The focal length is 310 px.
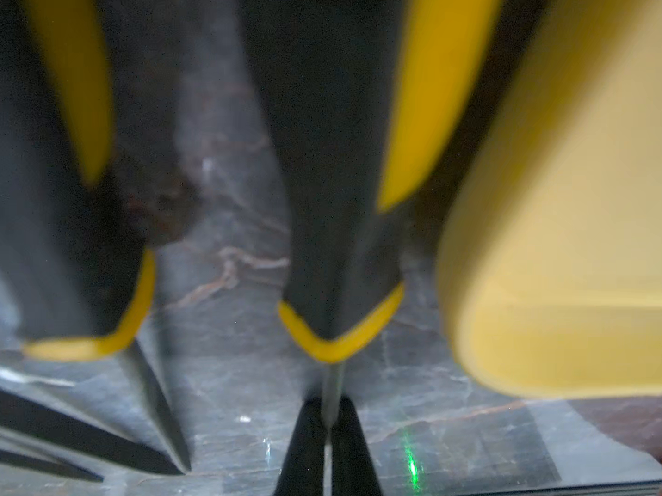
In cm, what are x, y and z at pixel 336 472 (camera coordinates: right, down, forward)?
(0.1, 4.6, 6.9)

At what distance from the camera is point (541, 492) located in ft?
0.802

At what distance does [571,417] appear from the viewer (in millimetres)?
123

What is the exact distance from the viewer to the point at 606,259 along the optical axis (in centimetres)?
5.1

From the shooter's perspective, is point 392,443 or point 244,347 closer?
point 244,347

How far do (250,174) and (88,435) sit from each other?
0.097m

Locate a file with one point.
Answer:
[323,165]

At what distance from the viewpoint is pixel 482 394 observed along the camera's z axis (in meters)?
0.100

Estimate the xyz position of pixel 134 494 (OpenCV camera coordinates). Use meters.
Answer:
(-0.098, 0.115, 0.156)

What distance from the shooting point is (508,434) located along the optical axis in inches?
5.18

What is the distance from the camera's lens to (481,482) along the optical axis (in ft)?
0.658

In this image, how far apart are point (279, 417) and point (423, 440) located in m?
0.065

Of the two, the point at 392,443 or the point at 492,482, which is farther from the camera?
the point at 492,482

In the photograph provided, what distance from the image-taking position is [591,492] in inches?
9.84

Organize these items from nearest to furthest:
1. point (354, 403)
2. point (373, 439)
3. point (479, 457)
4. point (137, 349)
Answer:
point (137, 349)
point (354, 403)
point (373, 439)
point (479, 457)

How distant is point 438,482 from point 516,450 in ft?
0.195

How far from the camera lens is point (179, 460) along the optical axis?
0.372ft

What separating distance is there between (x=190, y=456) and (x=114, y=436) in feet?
0.111
